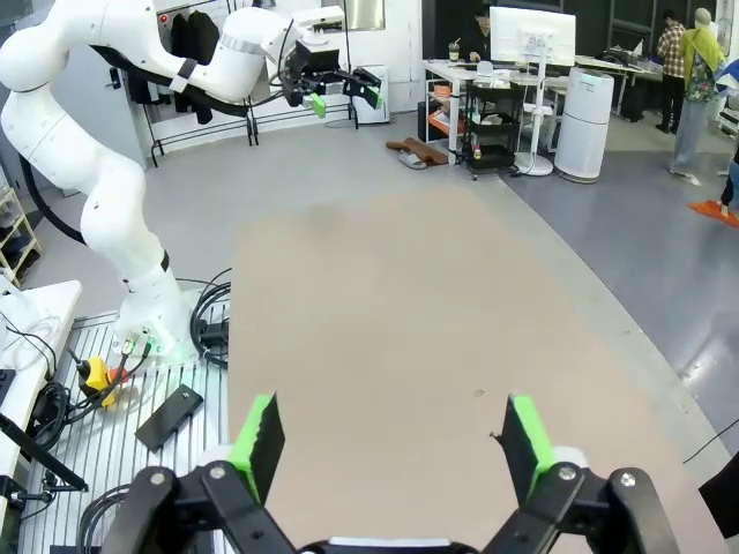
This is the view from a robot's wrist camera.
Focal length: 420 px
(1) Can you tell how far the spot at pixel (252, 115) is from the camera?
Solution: 3.80 m
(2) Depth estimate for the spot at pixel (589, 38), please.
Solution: 3.88 m
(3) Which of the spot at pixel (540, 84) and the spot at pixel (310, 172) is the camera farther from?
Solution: the spot at pixel (310, 172)
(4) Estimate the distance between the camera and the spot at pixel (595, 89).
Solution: 2.34 m
